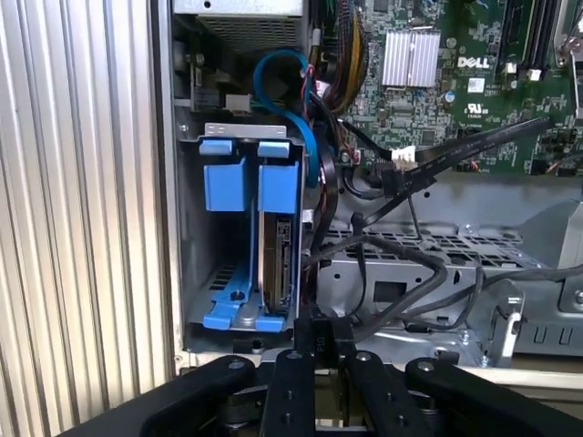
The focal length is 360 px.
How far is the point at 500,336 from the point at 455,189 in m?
0.16

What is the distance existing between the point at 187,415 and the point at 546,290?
10.90 inches

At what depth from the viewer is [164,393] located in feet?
0.30

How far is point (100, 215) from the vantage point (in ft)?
1.22

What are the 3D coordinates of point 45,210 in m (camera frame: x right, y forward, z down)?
(-0.258, 0.372, -0.012)

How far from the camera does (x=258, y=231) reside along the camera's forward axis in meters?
0.24

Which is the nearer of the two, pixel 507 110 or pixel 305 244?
pixel 305 244

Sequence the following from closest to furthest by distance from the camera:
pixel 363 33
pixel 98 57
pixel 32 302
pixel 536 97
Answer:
pixel 363 33 < pixel 536 97 < pixel 98 57 < pixel 32 302

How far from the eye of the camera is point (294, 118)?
0.24 metres

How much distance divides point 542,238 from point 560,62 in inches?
5.92

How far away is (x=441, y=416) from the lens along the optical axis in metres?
0.10

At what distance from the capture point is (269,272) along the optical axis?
21.8 cm

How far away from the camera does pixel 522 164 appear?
1.057 feet

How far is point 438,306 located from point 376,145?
0.14 meters

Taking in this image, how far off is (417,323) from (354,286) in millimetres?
52

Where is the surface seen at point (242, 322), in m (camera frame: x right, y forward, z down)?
(-0.031, 0.226, 0.063)

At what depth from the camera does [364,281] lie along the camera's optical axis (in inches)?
10.33

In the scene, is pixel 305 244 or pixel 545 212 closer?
pixel 305 244

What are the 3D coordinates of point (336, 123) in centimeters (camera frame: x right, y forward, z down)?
(3.2, 25.9, -7.1)

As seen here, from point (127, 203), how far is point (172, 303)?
19.8 cm

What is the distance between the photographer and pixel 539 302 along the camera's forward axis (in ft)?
0.88

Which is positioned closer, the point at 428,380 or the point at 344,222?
the point at 428,380

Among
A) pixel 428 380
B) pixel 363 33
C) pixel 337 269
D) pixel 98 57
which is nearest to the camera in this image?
pixel 428 380
